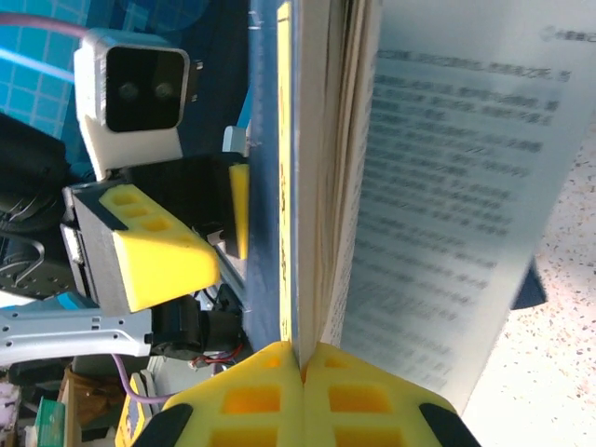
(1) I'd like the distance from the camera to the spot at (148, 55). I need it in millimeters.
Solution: About 170 mm
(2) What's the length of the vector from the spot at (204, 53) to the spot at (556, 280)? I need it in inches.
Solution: About 26.6 in
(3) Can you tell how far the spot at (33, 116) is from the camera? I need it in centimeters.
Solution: About 60.7 cm
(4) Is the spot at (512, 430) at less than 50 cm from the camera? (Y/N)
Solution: Y
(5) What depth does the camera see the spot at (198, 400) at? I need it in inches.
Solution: About 2.5 in
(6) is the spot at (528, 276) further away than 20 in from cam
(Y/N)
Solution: N
